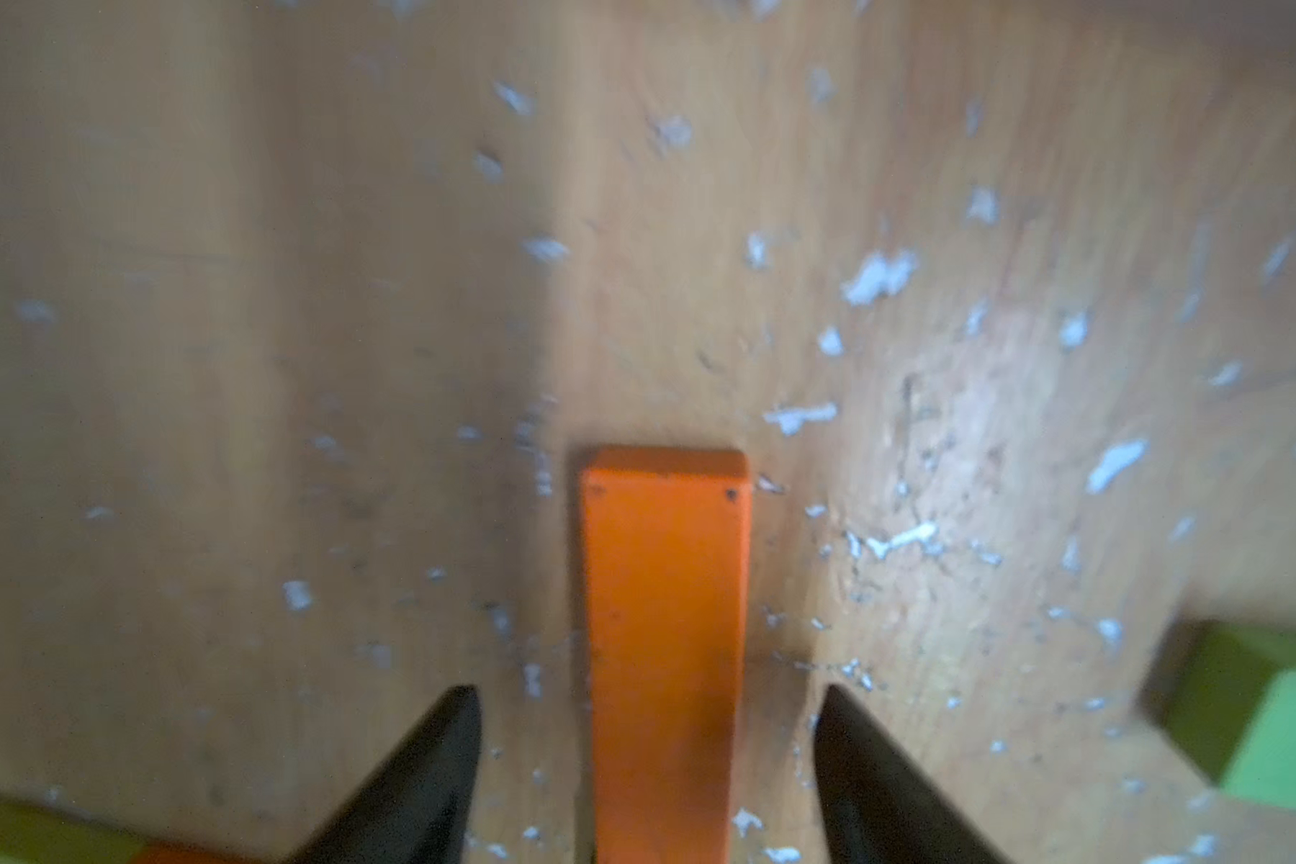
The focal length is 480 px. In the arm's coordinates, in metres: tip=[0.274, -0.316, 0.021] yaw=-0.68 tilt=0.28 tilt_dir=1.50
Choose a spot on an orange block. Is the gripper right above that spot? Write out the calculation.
Orange block: pixel (666, 502)
Going straight down, the gripper lands at: (637, 711)
Offset right in the image ≈ 0.006 m
Offset up in the image ≈ 0.042 m
Image right, in the arm's axes = (cos(yaw), sin(yaw)) = (cos(-0.68), sin(-0.68)) = (0.778, -0.629)
Image up, in the arm's axes = (-sin(yaw), cos(yaw)) = (0.629, 0.778)
Move = offset right * image right + offset up * image up = 0.006 * (0.778, -0.629) + 0.042 * (0.629, 0.778) = (0.031, 0.029) m
Goal = tip + move = (0.274, -0.316) + (0.031, 0.029) = (0.305, -0.287) m
Length of the move = sqrt(0.031^2 + 0.029^2) = 0.042 m
Lined up (within 0.02 m)? 0.042 >= 0.02, so no
